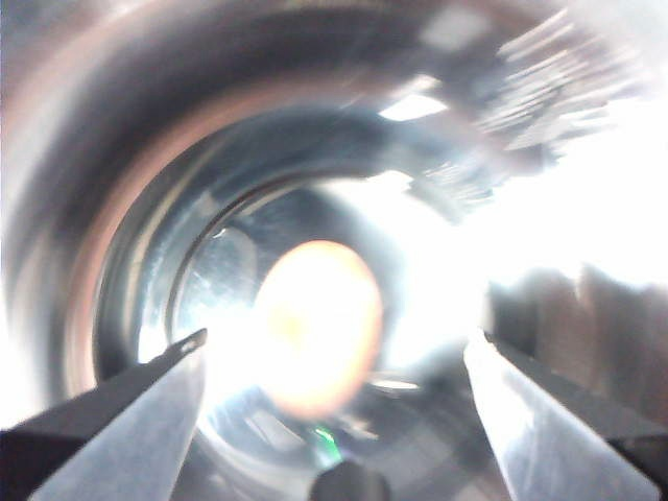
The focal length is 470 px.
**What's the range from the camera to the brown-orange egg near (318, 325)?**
Roughly 210mm

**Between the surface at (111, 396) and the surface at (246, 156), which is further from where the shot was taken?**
The surface at (246, 156)

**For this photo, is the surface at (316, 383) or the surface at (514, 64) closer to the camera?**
The surface at (514, 64)

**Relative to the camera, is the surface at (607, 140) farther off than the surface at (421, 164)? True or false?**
False

